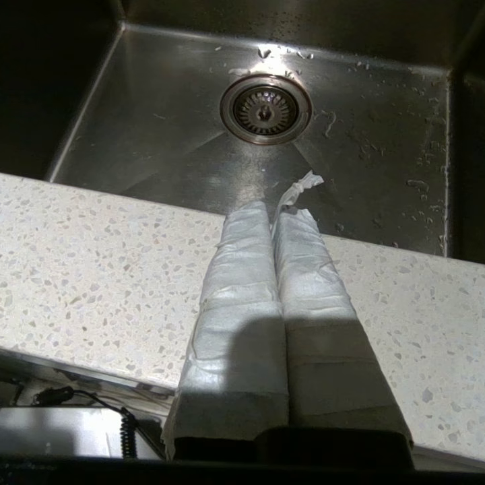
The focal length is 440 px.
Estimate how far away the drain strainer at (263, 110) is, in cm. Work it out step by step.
Real span: about 11.4 cm
Opposite edges: (220, 110), (310, 110)
Apparent span = 310 - 220 = 90 px
Depth = focal length * real span / apparent span = 440 * 11.4 / 90 = 55.7 cm
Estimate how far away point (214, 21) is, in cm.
58.8
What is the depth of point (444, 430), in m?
0.191
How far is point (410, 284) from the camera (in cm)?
22.0
